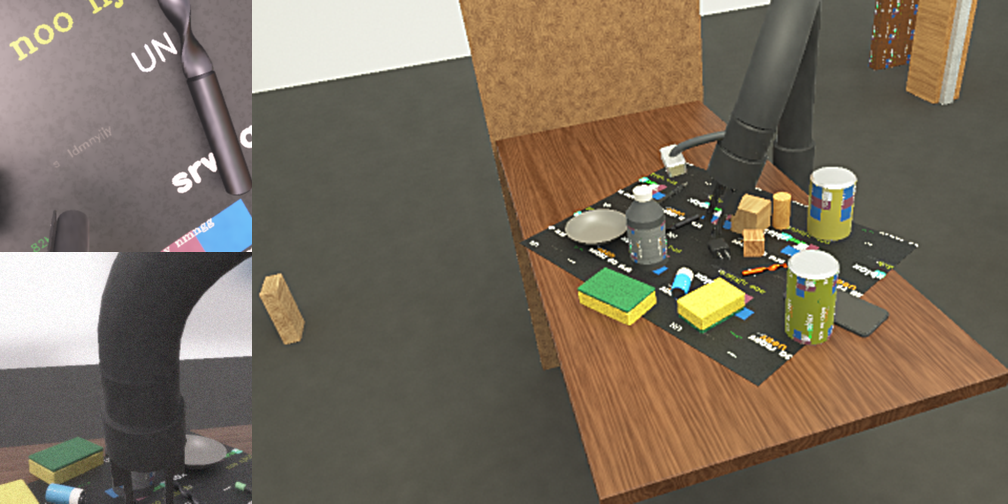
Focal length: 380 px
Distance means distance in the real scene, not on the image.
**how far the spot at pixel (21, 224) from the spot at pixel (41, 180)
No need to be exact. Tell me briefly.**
Just about 2 centimetres.

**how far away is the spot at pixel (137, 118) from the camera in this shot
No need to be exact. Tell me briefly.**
Looks like 16 centimetres.

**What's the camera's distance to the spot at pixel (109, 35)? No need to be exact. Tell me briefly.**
15 centimetres from the camera.

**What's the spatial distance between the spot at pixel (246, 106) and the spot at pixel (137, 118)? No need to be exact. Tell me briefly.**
Looks like 5 centimetres.

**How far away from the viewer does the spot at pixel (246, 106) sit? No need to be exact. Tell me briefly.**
17 centimetres or so.

